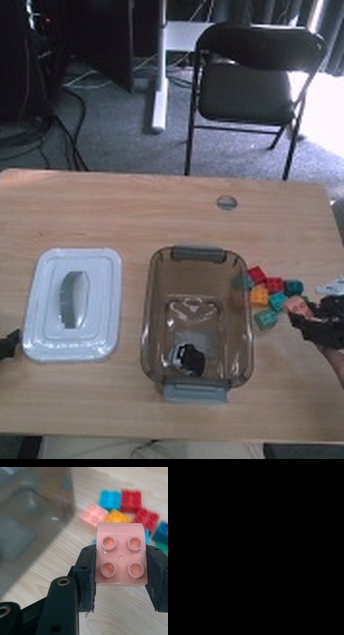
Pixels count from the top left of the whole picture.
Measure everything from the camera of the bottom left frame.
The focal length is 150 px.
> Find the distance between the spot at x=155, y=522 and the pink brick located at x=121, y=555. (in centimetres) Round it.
13 centimetres
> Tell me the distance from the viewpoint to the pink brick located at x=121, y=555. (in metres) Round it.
0.10 metres
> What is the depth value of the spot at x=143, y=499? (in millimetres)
245 millimetres
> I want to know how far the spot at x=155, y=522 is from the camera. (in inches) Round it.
8 inches
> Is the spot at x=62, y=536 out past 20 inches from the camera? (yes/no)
no
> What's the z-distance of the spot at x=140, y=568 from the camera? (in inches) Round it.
4 inches
